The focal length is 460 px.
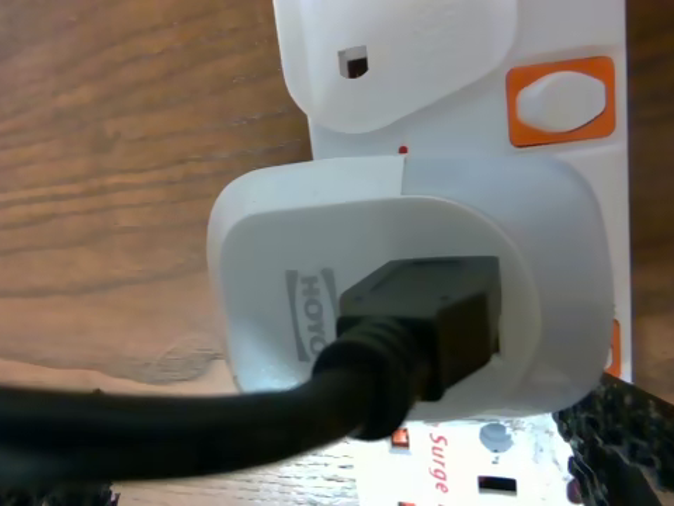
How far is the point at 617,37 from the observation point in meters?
0.088

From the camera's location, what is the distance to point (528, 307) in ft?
0.216

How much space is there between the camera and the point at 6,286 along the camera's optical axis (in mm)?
176

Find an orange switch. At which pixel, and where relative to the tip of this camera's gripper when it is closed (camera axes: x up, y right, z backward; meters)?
[562,101], offset (0.064, 0.048, 0.005)

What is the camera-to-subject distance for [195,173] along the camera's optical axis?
5.63 inches

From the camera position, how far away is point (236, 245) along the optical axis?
78 mm

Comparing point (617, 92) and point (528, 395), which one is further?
point (617, 92)

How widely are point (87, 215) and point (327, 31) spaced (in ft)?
0.370

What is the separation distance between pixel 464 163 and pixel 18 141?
0.538 feet

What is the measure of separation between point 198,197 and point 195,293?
32 millimetres

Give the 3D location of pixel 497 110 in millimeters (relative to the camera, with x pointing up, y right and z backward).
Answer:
(28, 32, -91)

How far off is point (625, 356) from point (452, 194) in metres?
0.067

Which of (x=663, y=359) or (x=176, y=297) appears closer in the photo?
(x=663, y=359)

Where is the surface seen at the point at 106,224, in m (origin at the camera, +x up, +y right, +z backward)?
(0.010, -0.081, -0.157)

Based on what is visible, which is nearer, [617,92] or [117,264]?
[617,92]

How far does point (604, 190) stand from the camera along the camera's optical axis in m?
0.094

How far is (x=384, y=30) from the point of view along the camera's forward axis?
0.091m

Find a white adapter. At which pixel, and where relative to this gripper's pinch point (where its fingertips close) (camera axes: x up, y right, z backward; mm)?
(298, 267), offset (32, -3, 20)

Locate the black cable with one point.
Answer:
[87, 423]

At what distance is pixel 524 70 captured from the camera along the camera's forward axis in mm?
89
